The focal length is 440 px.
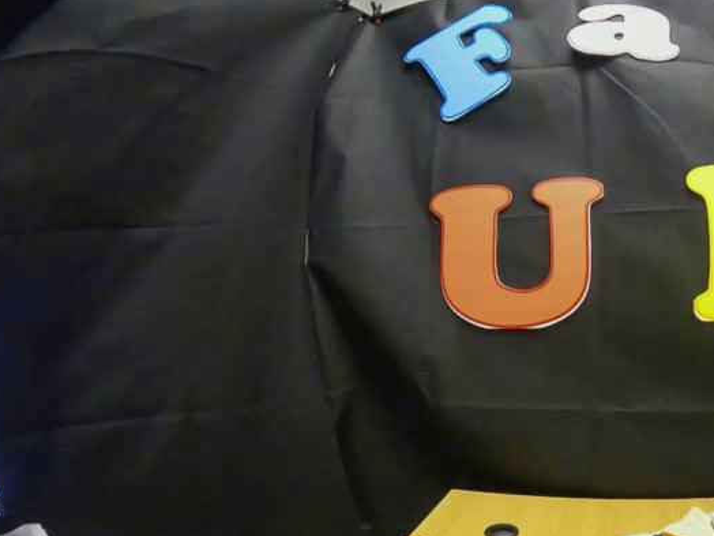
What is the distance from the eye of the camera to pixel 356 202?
833 millimetres

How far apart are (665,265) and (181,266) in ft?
2.572

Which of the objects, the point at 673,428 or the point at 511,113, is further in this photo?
the point at 511,113

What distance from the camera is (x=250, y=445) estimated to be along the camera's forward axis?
727 mm

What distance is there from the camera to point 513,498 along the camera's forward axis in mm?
589

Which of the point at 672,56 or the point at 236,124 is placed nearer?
the point at 672,56

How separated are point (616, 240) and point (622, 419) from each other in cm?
31.9

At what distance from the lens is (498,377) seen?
646 mm

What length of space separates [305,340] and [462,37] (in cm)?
77.1

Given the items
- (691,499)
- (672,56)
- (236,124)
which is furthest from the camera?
(236,124)

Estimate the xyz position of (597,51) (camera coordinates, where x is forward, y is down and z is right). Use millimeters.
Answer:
(654, -501, 377)

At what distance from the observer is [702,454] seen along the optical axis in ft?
1.430

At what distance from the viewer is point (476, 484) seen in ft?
2.186

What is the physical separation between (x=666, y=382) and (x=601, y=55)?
0.691 m

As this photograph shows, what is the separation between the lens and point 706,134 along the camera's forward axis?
0.513 meters

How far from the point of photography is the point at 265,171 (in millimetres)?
841

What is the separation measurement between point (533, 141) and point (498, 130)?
7.4cm

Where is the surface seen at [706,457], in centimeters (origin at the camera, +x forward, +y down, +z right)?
(43.1, 31.4, 50.5)

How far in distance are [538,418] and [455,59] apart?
2.655 ft

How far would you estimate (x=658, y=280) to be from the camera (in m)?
0.522

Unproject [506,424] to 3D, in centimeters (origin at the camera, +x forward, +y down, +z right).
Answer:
(62.5, 28.6, 23.1)

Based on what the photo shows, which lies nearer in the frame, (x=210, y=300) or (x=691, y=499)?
(x=691, y=499)

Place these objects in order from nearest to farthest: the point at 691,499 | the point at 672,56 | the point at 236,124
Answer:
the point at 691,499 → the point at 672,56 → the point at 236,124
